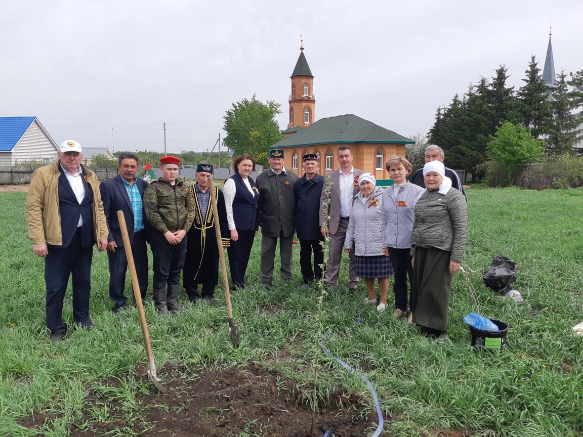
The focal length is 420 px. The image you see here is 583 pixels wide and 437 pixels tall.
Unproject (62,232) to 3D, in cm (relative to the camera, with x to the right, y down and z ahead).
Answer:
(-236, 14, 428)

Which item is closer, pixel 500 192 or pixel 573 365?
pixel 573 365

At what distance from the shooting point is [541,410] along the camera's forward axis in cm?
294

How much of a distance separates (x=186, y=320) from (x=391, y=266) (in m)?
2.55

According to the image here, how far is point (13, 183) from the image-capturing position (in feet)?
105

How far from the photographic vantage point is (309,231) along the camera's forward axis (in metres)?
5.83

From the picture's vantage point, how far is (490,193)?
23375 millimetres

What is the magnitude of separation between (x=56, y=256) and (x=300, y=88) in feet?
173

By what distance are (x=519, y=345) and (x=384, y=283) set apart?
163 cm

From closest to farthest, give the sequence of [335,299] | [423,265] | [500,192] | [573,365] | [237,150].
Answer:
[573,365] → [423,265] → [335,299] → [500,192] → [237,150]

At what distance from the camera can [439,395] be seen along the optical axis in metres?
3.20

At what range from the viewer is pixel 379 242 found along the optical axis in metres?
5.14

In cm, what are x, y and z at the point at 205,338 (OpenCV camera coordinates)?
(-86, 120, 415)

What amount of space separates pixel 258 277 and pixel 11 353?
345 centimetres

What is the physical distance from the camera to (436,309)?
4.22 m

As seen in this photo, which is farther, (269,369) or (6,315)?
(6,315)

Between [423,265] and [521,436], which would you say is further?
[423,265]

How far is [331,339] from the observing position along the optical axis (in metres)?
4.16

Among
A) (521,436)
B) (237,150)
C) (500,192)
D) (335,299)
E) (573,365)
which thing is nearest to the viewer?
(521,436)

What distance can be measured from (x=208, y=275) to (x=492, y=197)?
18.5 meters

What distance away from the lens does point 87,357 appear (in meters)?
3.78

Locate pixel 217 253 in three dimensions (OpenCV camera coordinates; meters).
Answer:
(-1.04, 0.49, 5.80)

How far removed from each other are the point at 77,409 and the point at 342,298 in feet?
10.5
